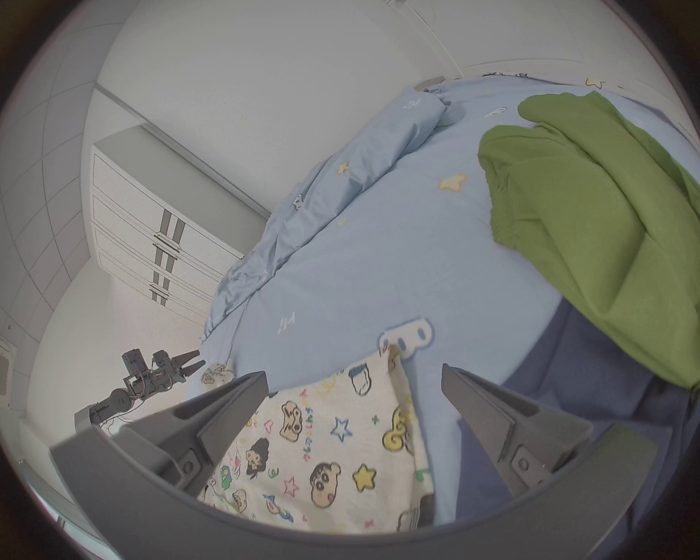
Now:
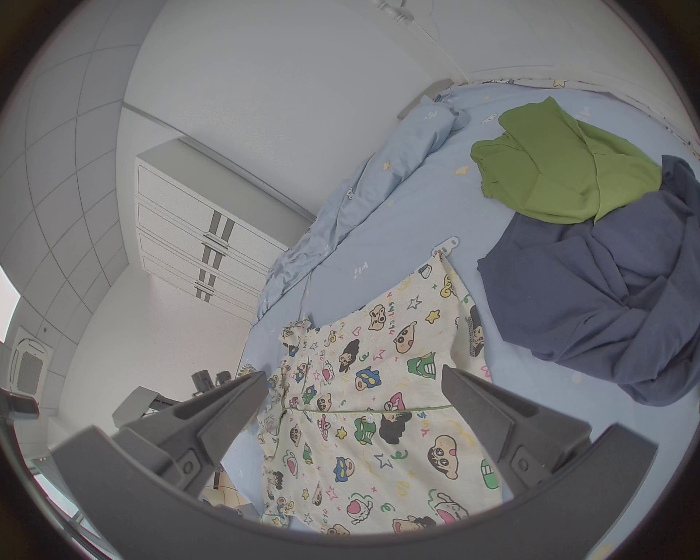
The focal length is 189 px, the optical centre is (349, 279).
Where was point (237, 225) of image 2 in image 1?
[188, 227]
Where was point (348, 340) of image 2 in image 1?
[259, 434]
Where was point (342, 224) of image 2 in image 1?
[283, 243]
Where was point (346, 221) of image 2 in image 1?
[288, 241]
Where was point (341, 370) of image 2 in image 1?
[248, 472]
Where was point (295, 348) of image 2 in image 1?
hidden
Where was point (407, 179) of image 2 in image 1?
[368, 189]
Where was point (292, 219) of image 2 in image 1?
[253, 222]
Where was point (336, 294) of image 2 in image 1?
[259, 348]
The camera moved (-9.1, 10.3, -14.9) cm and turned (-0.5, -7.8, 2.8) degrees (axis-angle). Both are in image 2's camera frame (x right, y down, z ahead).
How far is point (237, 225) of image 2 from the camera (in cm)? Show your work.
Match in image 1: (188, 227)
Lens distortion: too large to triangulate
Estimated depth ≈ 128.3 cm
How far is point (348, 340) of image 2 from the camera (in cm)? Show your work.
Match in image 1: (259, 434)
Lens distortion: too large to triangulate
Estimated depth ≈ 37.5 cm
